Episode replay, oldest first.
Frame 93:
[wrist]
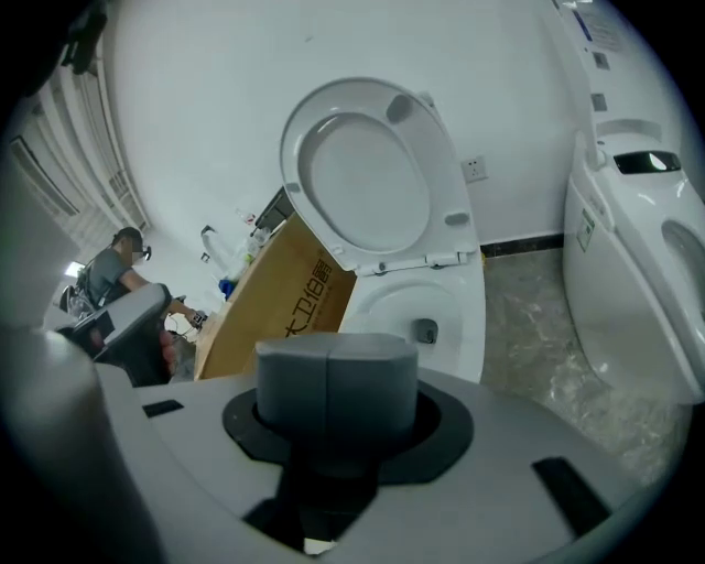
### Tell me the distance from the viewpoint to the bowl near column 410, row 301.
The camera is 487 mm from the bowl near column 410, row 301.

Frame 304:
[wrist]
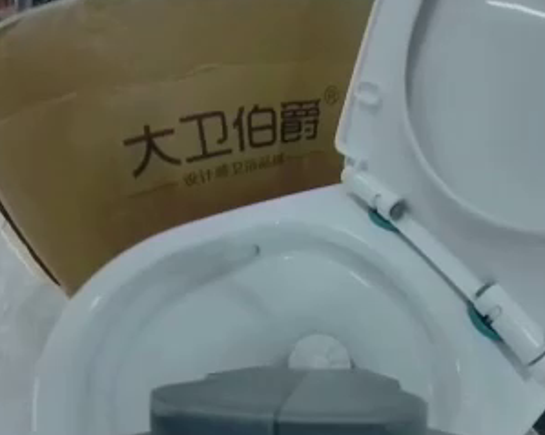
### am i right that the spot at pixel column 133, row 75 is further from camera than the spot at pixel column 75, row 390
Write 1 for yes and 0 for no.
1

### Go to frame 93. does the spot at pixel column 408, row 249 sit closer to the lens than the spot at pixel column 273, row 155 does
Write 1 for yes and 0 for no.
1

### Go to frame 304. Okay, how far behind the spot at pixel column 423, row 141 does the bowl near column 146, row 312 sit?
Looks like 37 mm.

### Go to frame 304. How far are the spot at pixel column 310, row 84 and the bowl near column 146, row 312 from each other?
My estimate is 444 mm.

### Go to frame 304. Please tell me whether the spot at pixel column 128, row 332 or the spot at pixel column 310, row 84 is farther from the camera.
The spot at pixel column 310, row 84 is deeper.

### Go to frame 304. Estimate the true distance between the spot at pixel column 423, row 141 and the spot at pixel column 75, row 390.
About 384 mm.

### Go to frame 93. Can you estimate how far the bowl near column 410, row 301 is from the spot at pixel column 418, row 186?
It comes to 330 mm.

